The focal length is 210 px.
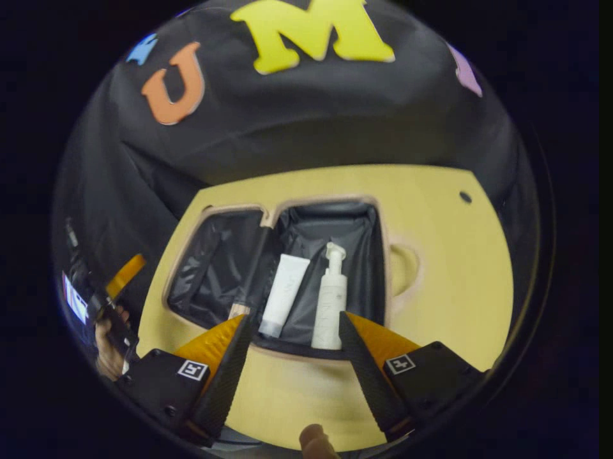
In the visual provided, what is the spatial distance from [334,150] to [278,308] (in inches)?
20.68

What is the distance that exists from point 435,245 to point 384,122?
39.7 centimetres

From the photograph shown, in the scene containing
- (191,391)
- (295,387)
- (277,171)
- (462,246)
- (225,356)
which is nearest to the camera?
(191,391)

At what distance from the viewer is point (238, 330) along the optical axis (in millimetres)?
114

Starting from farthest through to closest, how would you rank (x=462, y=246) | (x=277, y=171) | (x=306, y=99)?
1. (x=277, y=171)
2. (x=306, y=99)
3. (x=462, y=246)

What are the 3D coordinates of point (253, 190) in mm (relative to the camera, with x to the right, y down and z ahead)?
(-167, -143, 646)

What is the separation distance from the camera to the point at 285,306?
0.334m

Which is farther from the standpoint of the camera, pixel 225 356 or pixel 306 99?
pixel 306 99

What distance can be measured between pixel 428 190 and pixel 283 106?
0.461 metres

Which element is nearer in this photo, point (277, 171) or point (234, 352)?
point (234, 352)

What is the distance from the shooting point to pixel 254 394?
0.257m

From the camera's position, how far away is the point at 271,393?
25.6 centimetres

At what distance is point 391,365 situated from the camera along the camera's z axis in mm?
69

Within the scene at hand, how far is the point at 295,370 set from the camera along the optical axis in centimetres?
28.5

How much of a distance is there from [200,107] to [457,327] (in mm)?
841

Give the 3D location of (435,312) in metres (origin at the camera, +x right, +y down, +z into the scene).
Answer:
(0.231, 0.156, 0.291)

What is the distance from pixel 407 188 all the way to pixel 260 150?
0.446 m

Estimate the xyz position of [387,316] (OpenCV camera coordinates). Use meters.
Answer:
(0.104, 0.120, 0.229)

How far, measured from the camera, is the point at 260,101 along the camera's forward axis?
46.7cm

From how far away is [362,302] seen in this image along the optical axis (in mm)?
300

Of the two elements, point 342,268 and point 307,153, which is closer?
point 342,268

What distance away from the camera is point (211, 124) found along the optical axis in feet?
1.681

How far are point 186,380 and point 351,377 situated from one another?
1.022 feet
